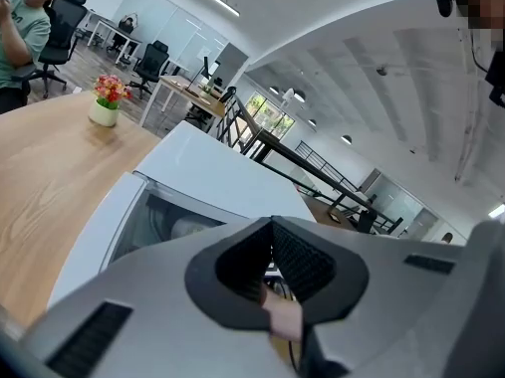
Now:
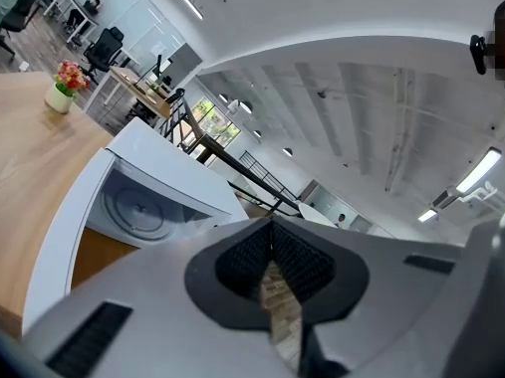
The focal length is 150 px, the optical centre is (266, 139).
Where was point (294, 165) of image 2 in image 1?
[354, 153]
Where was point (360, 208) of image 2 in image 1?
[426, 200]
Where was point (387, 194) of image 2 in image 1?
[458, 184]
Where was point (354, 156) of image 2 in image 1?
[421, 140]
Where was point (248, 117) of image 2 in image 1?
[301, 107]
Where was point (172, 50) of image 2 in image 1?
[217, 52]
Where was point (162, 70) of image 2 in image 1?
[212, 72]
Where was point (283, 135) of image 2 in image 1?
[340, 122]
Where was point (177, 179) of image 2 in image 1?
[238, 195]
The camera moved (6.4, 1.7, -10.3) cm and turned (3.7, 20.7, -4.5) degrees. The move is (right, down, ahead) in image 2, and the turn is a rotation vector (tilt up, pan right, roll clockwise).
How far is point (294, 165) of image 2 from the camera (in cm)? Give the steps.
Same point in image 1: (354, 153)
Lens distortion: too large to triangulate
Depth by eye ≈ 646.3 cm
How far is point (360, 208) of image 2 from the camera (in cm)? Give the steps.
Same point in image 1: (426, 200)
Lens distortion: too large to triangulate
Depth by eye ≈ 529.2 cm
